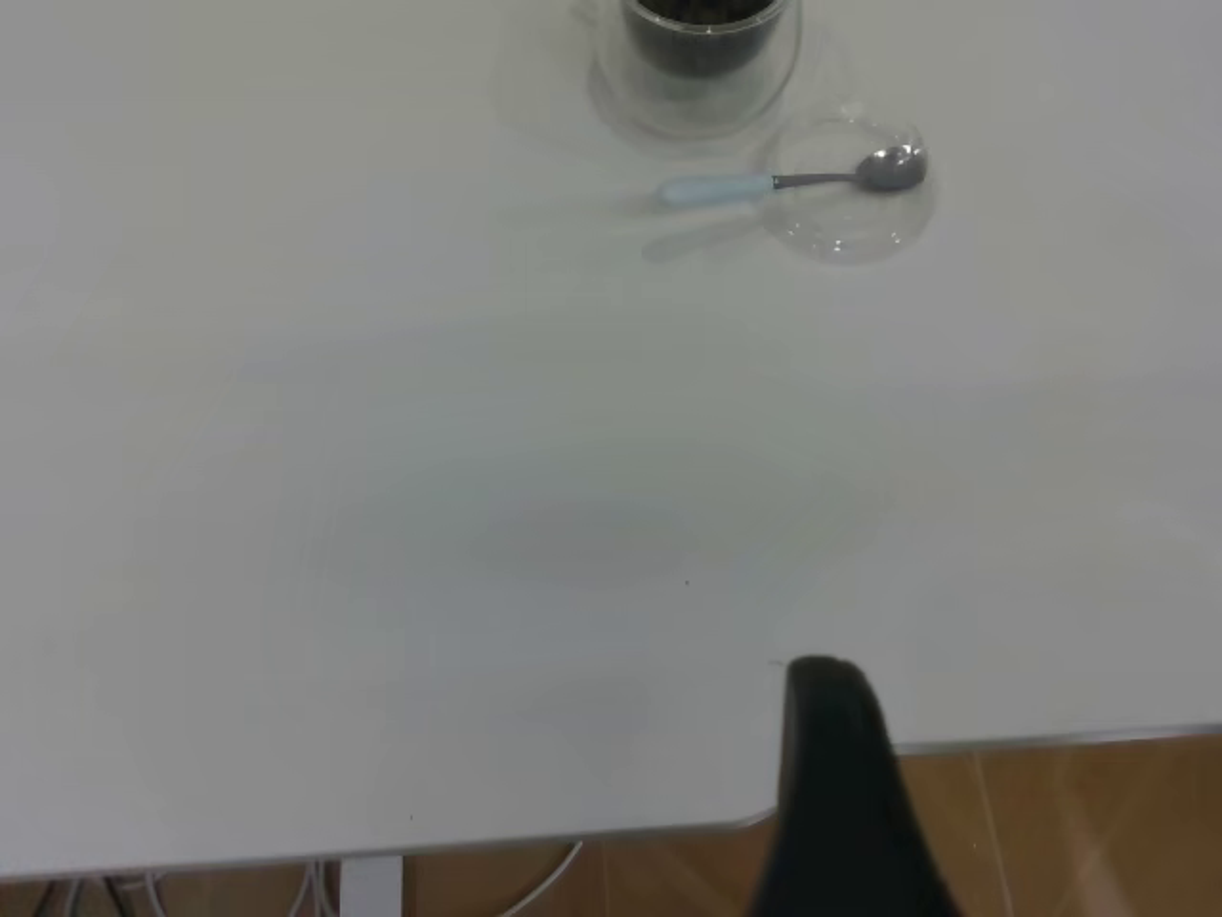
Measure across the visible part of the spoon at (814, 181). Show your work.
Actual size ≈ 13.3 cm
Endpoints: (665, 204), (927, 164)
Apparent size = √((927 − 665)² + (204 − 164)²) = 265 px
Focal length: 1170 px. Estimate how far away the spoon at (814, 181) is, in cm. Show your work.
Depth = focal length × actual size / apparent size = 1170 × 13.3 / 265 = 58.7 cm
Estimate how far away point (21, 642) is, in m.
0.478
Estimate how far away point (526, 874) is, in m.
1.172
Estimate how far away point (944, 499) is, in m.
0.512
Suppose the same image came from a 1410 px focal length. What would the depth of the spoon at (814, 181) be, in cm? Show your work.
Depth = focal length × actual size / apparent size = 1410 × 13.3 / 265 = 70.8 cm
